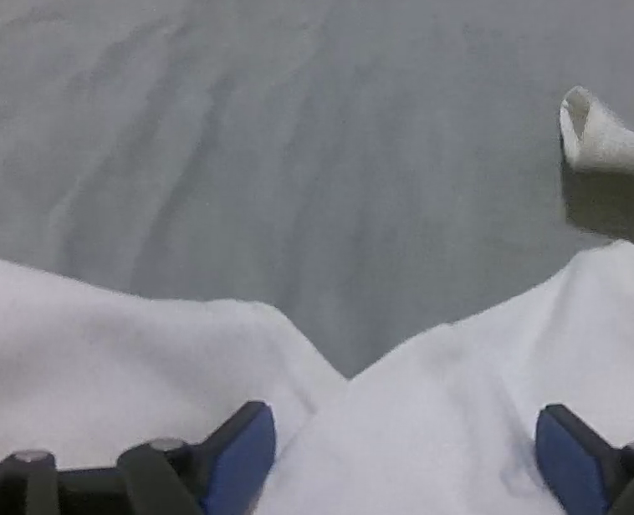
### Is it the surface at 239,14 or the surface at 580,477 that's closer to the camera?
The closer one is the surface at 580,477.

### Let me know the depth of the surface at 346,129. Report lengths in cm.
26.1 centimetres or so.

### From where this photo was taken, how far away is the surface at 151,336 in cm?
The depth is 15.2 centimetres.

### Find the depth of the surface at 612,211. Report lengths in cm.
The camera is 23.7 centimetres from the surface at 612,211.

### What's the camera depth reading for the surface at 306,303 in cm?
19.5 centimetres, roughly.

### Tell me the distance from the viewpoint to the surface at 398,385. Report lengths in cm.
Depth: 16.1 centimetres.

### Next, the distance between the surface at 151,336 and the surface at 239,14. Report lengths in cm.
Around 23.6 centimetres, point to point.

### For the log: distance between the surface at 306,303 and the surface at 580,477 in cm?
Around 10.6 centimetres, point to point.

